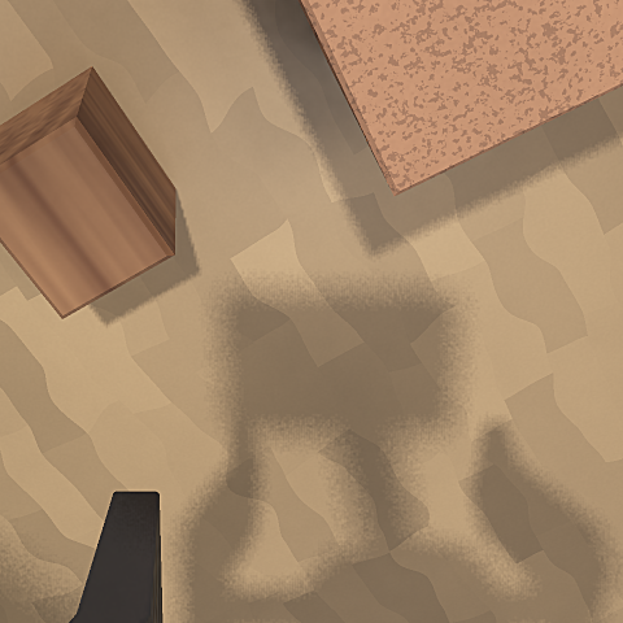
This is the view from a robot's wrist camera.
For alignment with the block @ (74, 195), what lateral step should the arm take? left: 4.8 cm
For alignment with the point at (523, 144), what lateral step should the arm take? right: 4.8 cm
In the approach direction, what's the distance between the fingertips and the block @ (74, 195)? 8.3 cm
